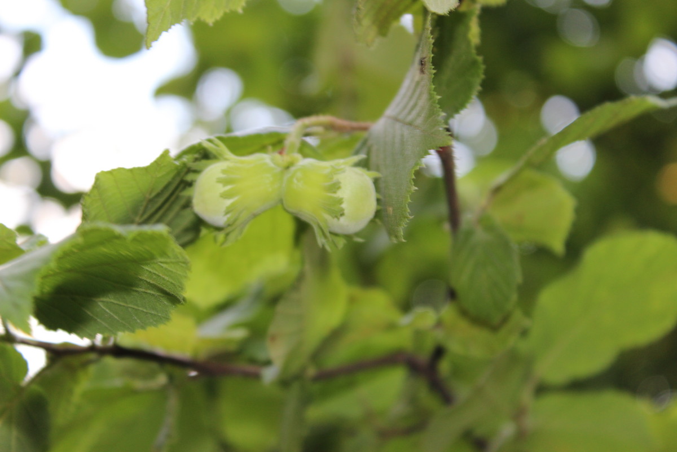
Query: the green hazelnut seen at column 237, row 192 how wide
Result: 1.5 centimetres wide.
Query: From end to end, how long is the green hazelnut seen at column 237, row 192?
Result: I'd guess 2.2 centimetres.
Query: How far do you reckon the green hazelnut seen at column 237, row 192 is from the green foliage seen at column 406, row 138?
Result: Looks like 4.2 centimetres.
